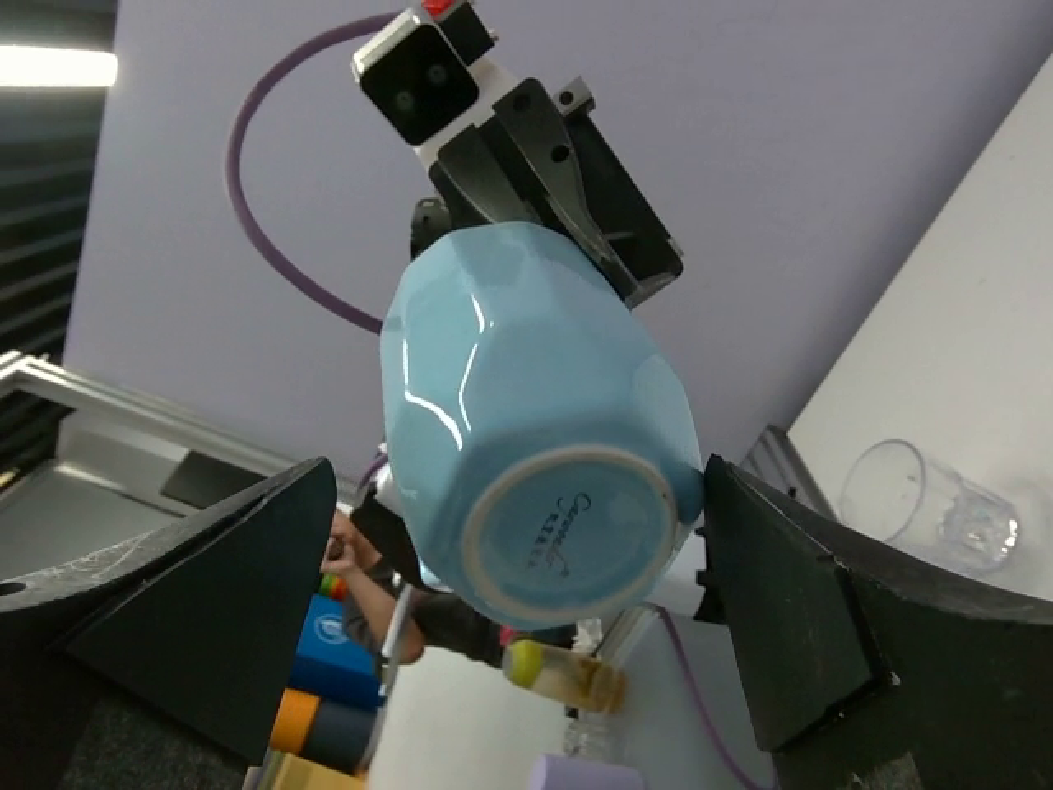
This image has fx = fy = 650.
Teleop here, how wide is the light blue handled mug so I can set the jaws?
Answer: 69 millimetres
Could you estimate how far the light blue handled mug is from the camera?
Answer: 123 millimetres
